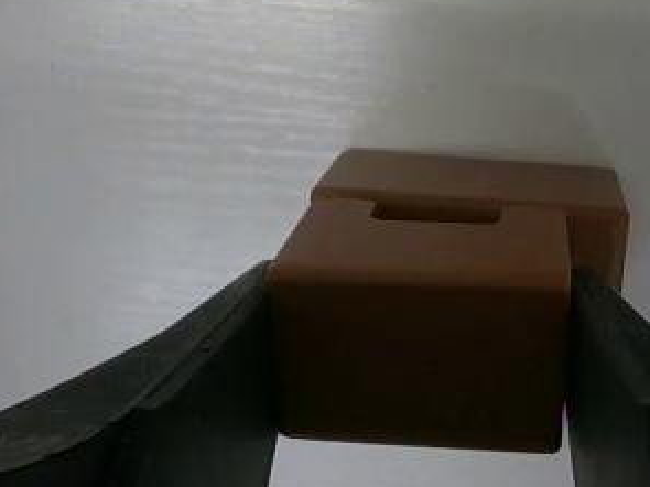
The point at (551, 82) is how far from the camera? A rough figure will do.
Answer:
17 centimetres.
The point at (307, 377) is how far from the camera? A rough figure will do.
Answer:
14 centimetres.
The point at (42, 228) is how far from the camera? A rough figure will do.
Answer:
21 centimetres.
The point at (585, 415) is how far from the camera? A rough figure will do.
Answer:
11 centimetres.
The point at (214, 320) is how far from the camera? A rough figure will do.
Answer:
12 centimetres.
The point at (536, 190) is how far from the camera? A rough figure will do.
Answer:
16 centimetres.
